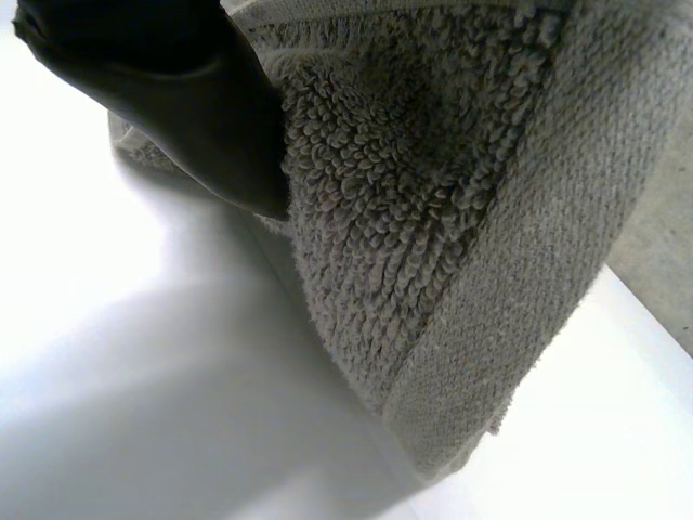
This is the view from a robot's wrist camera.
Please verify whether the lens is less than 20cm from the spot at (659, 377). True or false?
False.

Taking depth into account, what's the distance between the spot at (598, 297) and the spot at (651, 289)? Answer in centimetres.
Just about 11.2cm.

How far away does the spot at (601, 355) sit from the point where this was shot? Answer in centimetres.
That's 43.3cm.

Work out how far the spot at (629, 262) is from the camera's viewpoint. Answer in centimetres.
The spot at (629, 262) sits about 57.6cm away.

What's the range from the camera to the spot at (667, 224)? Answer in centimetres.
It's about 54.3cm away.

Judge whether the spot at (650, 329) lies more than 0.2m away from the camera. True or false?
True.

